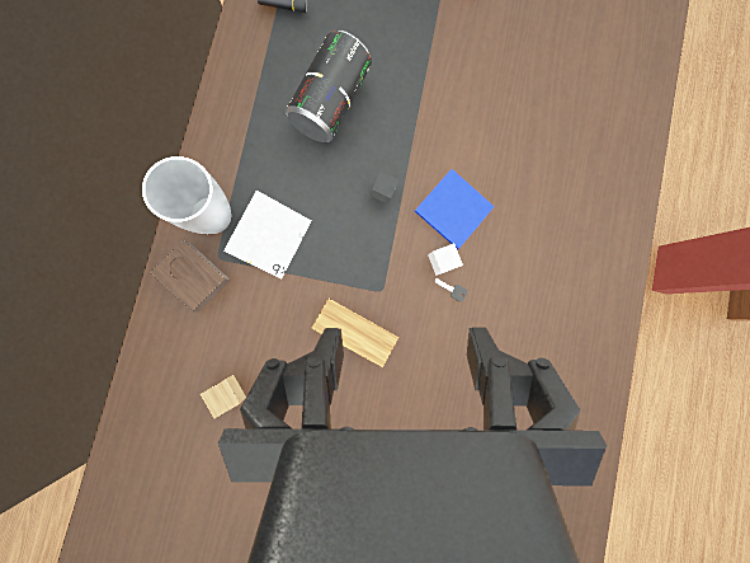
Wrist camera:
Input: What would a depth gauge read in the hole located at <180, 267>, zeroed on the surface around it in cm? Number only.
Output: 0.4
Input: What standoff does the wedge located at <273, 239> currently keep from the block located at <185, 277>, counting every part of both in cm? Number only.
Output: 2.3
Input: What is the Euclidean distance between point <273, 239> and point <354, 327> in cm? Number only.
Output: 15.5
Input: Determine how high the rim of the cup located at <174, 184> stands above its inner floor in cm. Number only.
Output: 10.4
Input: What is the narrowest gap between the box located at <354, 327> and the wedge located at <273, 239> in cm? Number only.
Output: 6.7
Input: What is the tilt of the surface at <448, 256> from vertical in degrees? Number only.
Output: 90
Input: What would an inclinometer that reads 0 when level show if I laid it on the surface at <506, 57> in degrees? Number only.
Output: 0
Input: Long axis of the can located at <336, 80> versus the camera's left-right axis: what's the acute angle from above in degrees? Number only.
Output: 64
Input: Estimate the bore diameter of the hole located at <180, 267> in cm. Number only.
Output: 2.8
